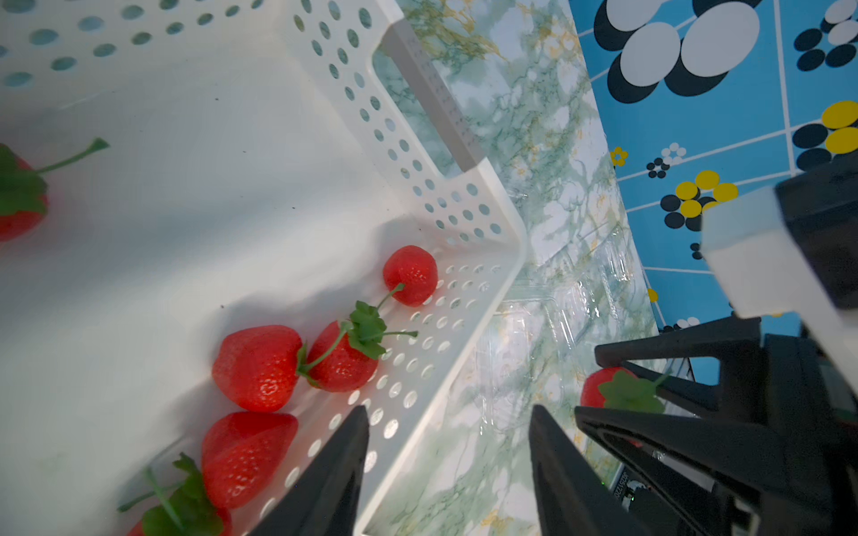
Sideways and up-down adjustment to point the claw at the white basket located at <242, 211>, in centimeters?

left by 11.5 centimetres, then up by 3.0 centimetres

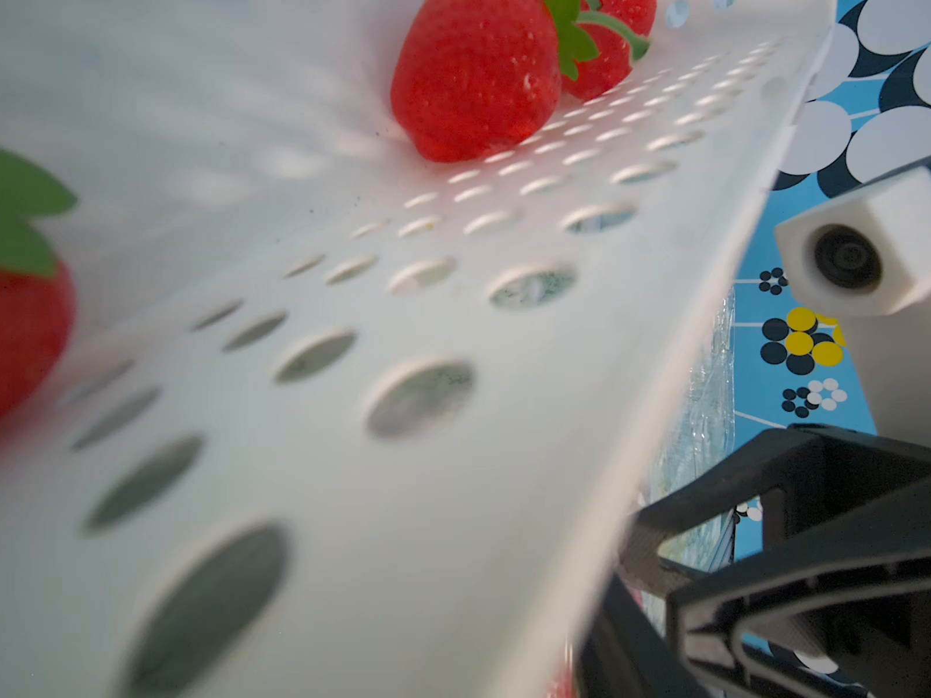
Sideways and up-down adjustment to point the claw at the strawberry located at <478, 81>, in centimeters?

right by 0.2 centimetres, then up by 9.5 centimetres

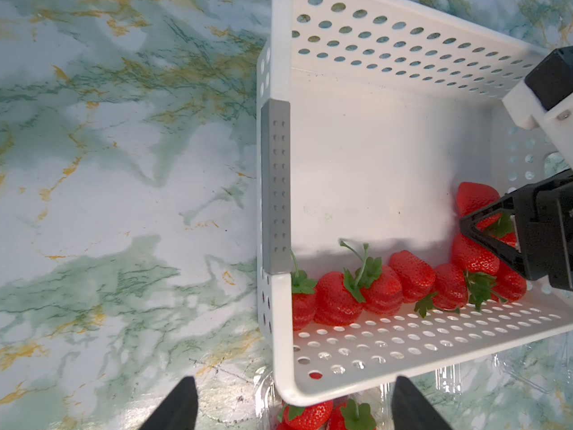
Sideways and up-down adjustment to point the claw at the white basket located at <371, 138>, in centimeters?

right by 7.5 centimetres, then up by 3.0 centimetres

